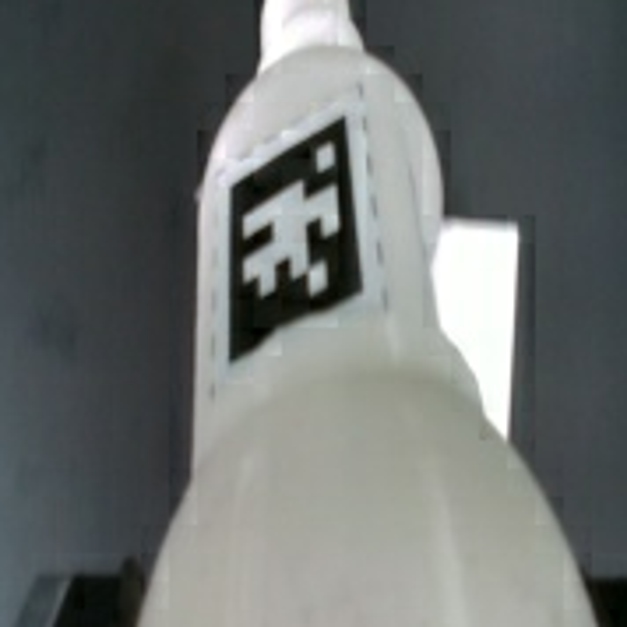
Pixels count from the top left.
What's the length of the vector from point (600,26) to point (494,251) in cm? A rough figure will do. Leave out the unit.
7

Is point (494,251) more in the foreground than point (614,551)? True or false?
true

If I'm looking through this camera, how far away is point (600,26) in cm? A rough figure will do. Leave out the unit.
20

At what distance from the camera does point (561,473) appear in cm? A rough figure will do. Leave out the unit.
21

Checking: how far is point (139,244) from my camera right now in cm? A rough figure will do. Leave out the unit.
19

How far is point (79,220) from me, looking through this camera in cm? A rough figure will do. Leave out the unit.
19

